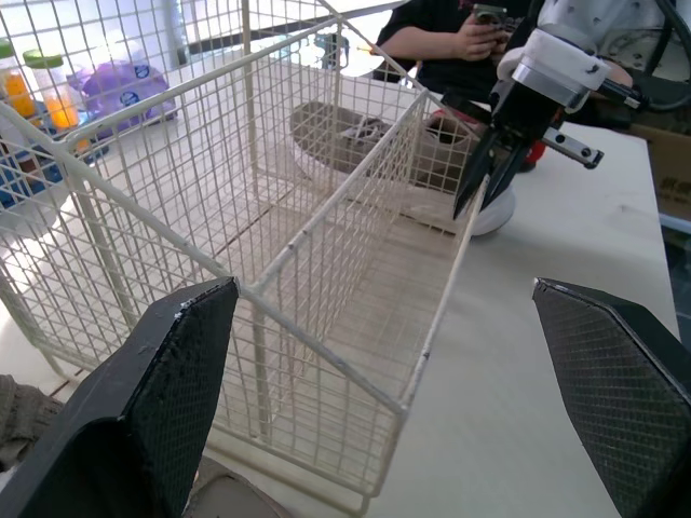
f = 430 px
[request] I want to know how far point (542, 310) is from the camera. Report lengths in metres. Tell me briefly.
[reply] Close to 0.097 m.
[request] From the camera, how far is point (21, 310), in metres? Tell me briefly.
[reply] Estimated at 0.236 m.
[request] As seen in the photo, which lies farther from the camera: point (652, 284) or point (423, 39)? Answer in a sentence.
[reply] I'd go with point (423, 39).
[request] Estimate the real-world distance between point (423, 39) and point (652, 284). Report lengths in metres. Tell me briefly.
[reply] Around 0.862 m.
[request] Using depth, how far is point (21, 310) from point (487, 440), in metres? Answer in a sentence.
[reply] I'd say 0.283 m.
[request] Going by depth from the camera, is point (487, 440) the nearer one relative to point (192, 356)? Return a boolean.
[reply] false
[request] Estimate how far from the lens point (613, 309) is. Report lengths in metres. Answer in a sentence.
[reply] I'd estimate 0.073 m.
